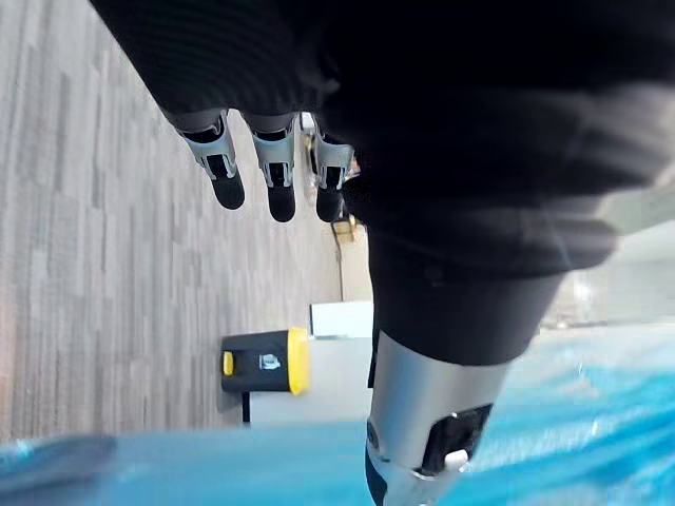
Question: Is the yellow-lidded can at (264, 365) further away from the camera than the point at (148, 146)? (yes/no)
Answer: yes

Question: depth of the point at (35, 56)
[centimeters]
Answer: 80.2 centimeters

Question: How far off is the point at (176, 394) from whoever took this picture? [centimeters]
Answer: 128.7 centimeters

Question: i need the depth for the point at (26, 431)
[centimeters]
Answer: 72.7 centimeters

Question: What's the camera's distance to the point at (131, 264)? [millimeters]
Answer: 1089 millimeters

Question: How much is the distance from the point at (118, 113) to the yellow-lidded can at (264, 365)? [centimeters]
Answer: 121.6 centimeters

